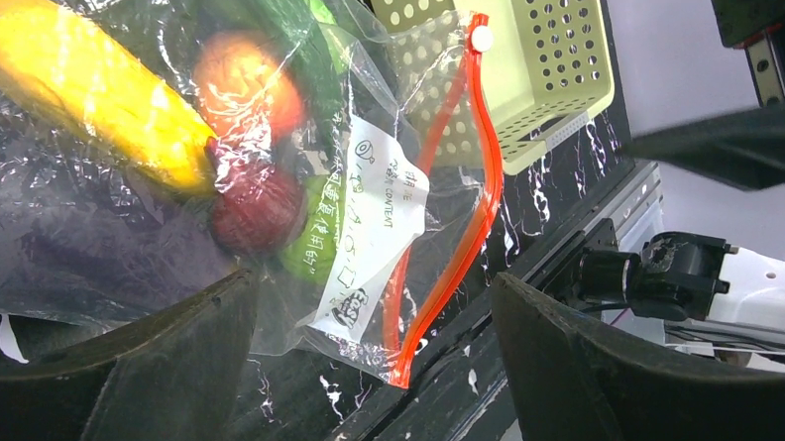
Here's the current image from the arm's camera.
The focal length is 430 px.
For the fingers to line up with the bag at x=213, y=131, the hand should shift 77 millimetres left.
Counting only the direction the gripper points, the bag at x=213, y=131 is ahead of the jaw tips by 85 millimetres.
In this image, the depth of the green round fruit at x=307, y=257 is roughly 216 millimetres.
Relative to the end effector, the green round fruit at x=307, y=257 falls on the left.
